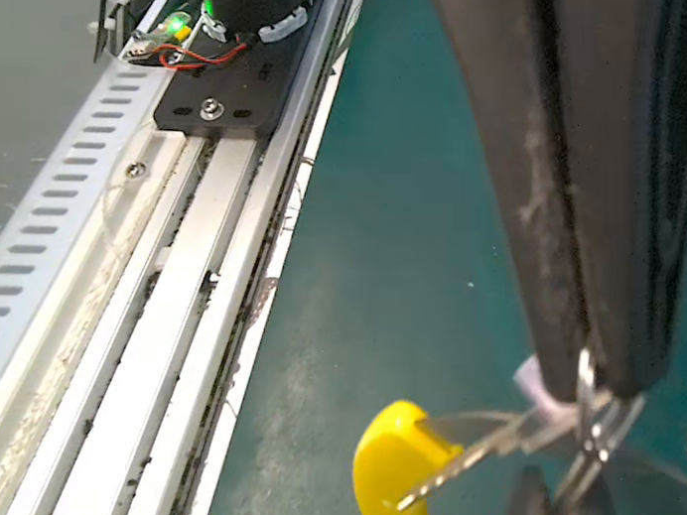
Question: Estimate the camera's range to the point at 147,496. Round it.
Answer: 33 centimetres

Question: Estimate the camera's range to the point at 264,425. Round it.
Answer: 33 centimetres

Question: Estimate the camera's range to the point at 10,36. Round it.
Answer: 50 centimetres

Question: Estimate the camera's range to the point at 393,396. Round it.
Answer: 32 centimetres

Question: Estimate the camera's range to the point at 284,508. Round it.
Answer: 31 centimetres

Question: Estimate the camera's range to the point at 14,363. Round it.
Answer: 37 centimetres

